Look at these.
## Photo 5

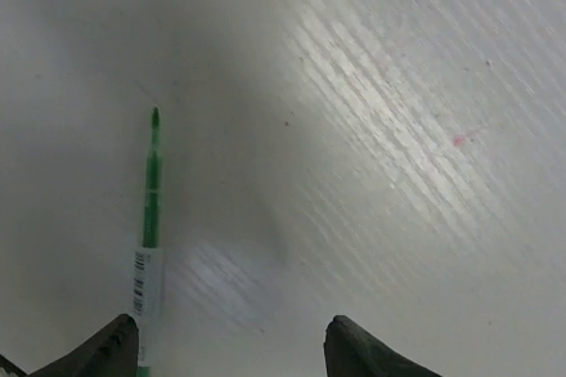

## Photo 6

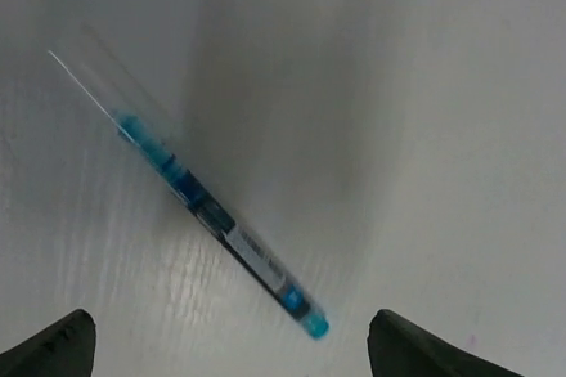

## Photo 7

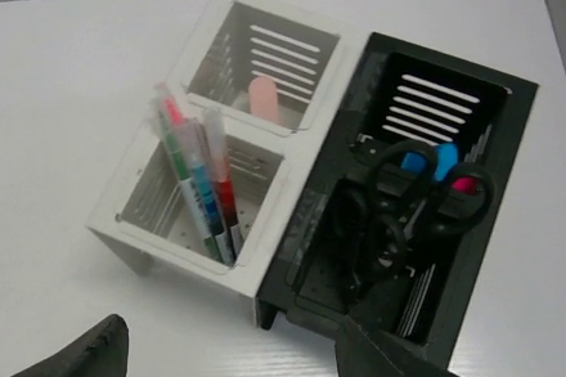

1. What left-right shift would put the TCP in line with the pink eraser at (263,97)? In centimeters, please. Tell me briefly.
Close to 2.3 cm right.
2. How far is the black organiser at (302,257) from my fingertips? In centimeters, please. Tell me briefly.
13.7 cm from the fingertips.
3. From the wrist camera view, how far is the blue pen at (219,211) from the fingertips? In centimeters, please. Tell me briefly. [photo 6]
About 4.6 cm straight-line.
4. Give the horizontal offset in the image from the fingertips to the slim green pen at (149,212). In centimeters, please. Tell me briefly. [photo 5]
That's 2.8 cm left.
